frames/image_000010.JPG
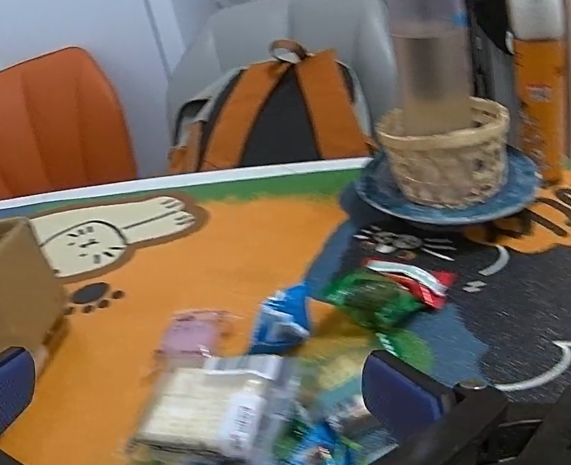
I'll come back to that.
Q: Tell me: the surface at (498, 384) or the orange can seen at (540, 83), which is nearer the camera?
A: surface at (498, 384)
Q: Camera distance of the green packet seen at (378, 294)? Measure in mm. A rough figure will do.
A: 318
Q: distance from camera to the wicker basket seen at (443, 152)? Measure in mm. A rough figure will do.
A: 377
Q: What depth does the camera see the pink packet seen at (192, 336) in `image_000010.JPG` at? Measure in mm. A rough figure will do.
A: 324
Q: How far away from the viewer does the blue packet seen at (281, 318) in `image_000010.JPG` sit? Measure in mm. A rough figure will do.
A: 310
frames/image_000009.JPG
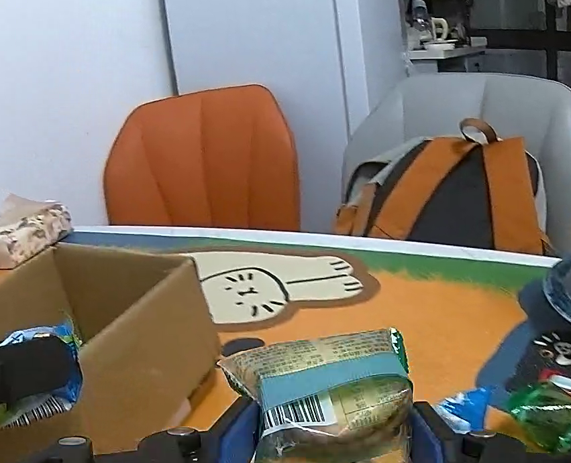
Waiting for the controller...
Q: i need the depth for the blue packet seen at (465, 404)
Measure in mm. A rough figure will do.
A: 258
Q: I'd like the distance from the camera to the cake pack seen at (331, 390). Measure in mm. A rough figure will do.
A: 131
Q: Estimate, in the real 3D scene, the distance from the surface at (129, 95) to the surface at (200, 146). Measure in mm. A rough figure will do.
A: 247
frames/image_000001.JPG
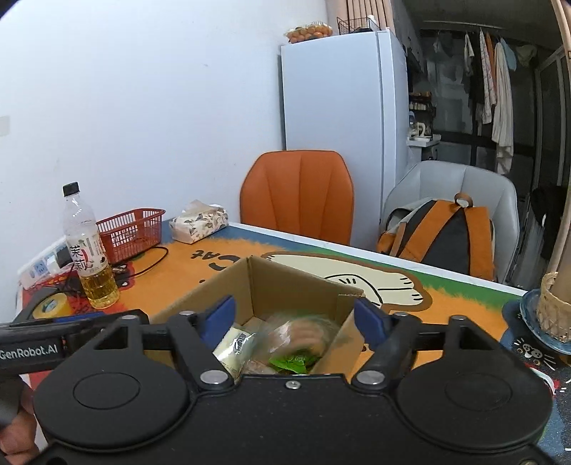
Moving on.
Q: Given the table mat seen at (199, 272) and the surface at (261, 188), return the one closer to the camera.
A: table mat seen at (199, 272)
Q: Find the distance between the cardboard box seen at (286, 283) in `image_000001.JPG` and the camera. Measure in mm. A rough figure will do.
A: 308
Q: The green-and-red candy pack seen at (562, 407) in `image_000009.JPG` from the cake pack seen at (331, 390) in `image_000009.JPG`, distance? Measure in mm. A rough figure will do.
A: 187
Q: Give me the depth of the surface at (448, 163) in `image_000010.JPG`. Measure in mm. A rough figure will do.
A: 380
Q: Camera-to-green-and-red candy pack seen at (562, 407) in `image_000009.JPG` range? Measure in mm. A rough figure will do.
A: 238
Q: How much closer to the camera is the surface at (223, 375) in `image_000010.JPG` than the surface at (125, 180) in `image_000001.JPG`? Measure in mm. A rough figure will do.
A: 461
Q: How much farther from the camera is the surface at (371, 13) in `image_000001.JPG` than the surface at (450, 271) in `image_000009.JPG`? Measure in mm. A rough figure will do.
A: 624
